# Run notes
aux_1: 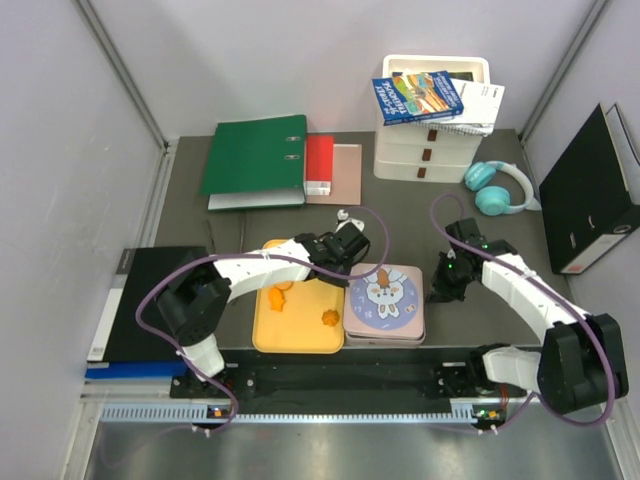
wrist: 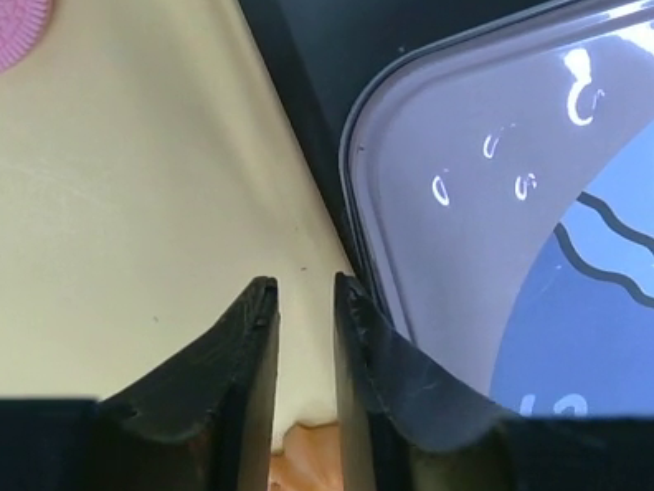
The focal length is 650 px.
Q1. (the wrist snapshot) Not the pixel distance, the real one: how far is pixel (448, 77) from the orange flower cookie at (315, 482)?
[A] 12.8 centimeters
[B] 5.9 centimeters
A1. A

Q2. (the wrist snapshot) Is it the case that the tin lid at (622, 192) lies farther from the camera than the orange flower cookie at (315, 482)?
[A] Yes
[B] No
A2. B

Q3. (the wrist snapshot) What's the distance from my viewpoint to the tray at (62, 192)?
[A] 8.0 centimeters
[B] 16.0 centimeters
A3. B

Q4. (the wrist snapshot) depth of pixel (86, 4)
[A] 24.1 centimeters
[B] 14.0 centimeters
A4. B

